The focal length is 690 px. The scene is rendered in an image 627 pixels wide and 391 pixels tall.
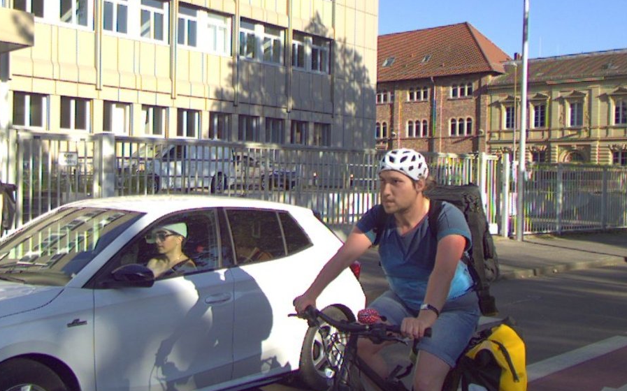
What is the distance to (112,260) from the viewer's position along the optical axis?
3904 millimetres

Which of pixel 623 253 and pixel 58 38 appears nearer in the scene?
pixel 623 253

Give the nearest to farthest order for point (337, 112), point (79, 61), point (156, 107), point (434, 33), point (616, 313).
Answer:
point (616, 313)
point (79, 61)
point (156, 107)
point (337, 112)
point (434, 33)

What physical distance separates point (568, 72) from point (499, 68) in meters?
7.35

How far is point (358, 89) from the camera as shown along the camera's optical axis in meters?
47.9

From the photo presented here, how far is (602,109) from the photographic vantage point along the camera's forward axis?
2534 inches

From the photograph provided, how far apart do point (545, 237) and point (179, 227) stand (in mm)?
15285

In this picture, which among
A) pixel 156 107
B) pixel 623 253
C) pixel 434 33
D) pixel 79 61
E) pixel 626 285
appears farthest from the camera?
pixel 434 33

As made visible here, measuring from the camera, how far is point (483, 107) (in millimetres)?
70369

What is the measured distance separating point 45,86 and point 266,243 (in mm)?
25838

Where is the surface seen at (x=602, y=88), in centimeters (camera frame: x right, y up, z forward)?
(2356, 871, 6434)

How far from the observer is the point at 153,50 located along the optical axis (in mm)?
33301

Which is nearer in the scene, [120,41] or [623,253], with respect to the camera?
[623,253]

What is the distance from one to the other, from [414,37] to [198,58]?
48.5 m

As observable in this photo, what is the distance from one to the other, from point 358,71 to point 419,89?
32.7 m

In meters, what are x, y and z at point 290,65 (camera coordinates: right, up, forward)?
(-1.50, 7.43, 41.73)

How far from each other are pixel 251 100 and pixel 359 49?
11461 mm

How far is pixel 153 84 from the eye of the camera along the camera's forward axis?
33.2m

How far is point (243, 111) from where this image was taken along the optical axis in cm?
3916

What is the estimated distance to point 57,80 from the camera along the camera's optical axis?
1132 inches

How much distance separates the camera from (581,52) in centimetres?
6949

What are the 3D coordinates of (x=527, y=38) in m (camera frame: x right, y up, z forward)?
(5.02, 3.68, 18.18)

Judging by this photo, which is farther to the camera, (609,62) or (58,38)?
(609,62)
